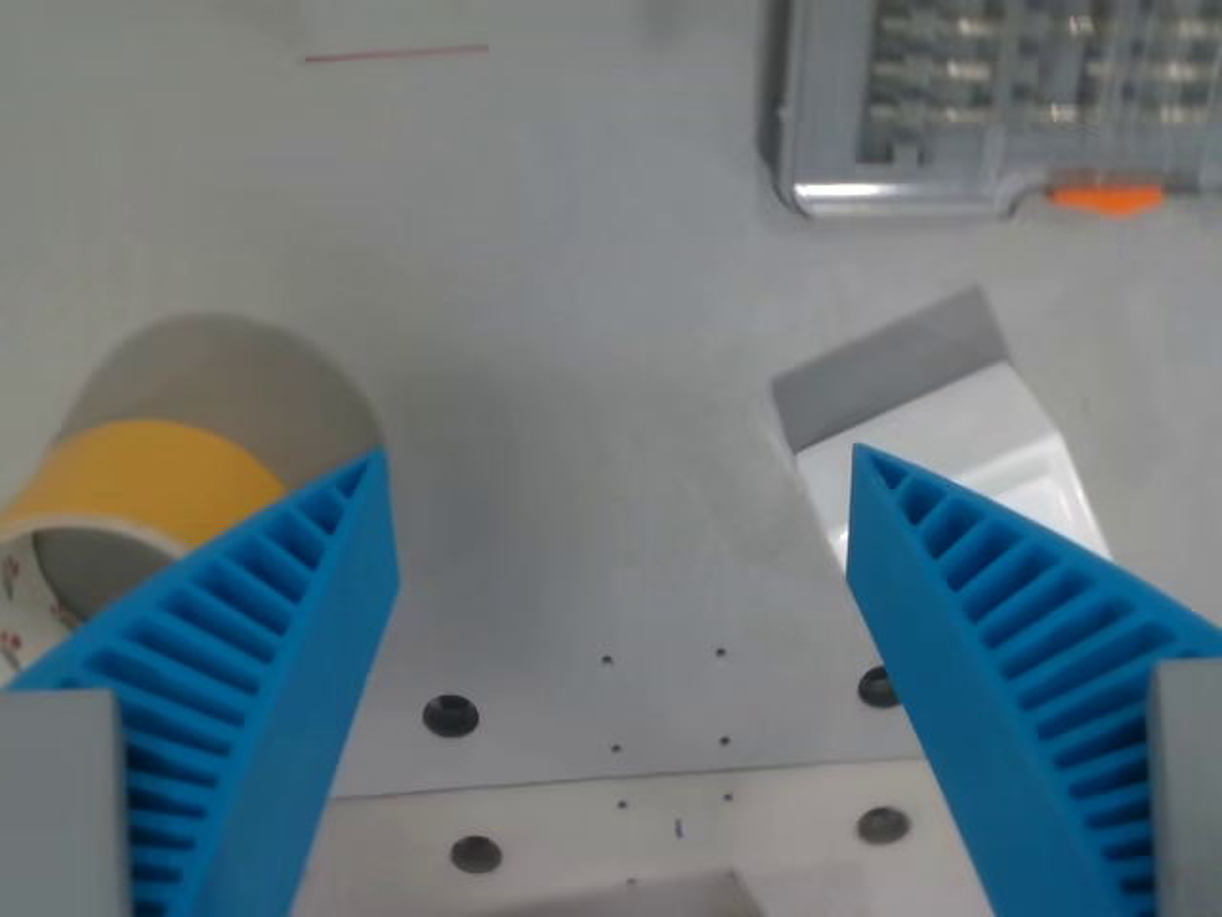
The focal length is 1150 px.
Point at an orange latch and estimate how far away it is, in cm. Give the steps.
Pixel: (1104, 197)
Endpoints: (1049, 200), (1163, 200)
Span in pixels = 1163 − 1049 = 114 px
Physical span ≈ 2.8 cm
Distance = focal length × physical span ÷ span in pixels = 1150 × 2.8 ÷ 114 = 28.2 cm
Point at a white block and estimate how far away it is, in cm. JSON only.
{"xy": [972, 432], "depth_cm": 29.8}
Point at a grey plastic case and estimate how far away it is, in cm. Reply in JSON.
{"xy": [993, 106], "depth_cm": 27.2}
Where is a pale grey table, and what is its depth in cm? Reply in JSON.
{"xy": [575, 289], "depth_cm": 30.9}
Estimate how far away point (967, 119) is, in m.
0.273
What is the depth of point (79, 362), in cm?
31.6
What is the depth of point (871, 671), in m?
0.370
